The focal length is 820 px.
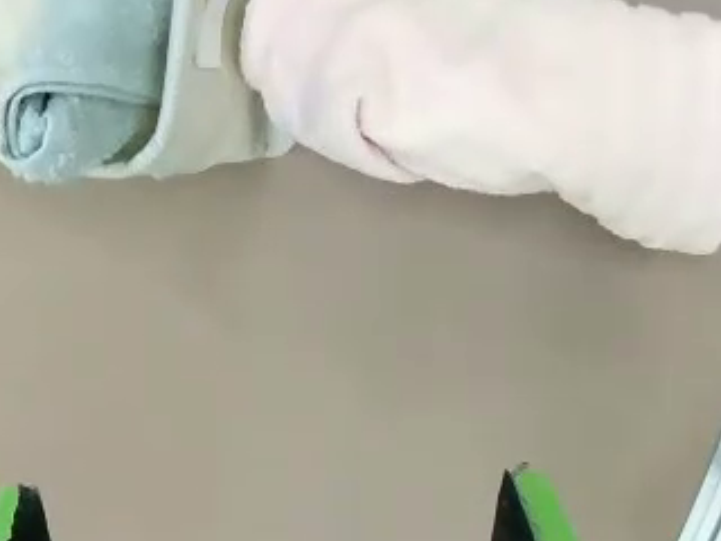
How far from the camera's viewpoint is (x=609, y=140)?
1.056 feet

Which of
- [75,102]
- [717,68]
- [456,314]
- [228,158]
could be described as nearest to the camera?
[75,102]

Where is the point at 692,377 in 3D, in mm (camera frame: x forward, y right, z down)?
(414, 180, 56)

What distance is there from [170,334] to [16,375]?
0.438 feet

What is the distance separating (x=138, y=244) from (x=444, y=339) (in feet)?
0.629

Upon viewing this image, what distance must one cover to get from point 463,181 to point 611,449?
18.6 cm

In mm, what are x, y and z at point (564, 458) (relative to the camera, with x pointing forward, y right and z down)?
(441, 116, 104)

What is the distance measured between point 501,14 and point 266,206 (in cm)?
17.9

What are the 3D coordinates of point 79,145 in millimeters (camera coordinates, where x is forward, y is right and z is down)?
(278, -100, -45)

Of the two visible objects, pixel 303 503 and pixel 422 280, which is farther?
pixel 303 503

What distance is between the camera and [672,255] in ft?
1.325

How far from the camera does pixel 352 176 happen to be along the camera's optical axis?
0.438 m

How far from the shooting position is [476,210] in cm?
42.5

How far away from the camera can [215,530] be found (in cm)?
51.4

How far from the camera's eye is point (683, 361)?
414mm

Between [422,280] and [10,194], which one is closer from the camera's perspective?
[422,280]

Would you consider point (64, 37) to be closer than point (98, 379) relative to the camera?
Yes

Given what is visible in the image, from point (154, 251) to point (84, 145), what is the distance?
202mm

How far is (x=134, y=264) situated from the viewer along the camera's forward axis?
48.5cm

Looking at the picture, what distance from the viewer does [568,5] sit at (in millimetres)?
338

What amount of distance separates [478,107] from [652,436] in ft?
0.714

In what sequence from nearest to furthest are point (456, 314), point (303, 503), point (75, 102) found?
point (75, 102) → point (456, 314) → point (303, 503)

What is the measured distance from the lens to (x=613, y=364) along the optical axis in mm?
424
